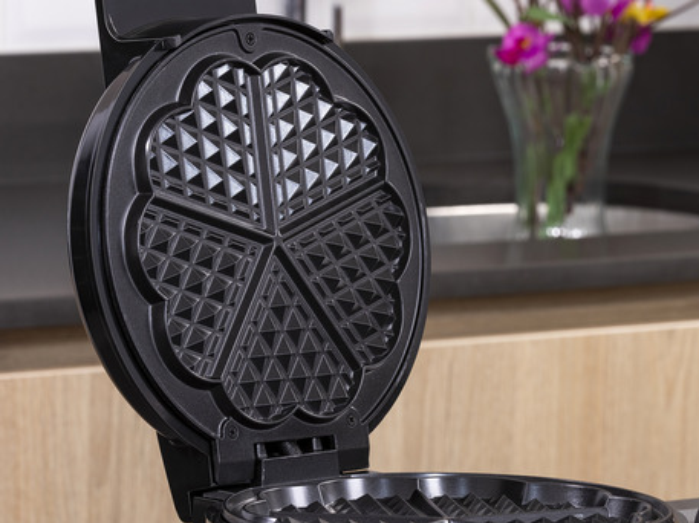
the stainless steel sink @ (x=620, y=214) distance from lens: 3.167 m
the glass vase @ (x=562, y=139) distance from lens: 2.867 m
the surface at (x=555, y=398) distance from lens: 2.558 m
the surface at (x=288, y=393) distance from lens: 1.402 m
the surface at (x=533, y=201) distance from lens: 2.902 m
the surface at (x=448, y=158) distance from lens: 3.270 m
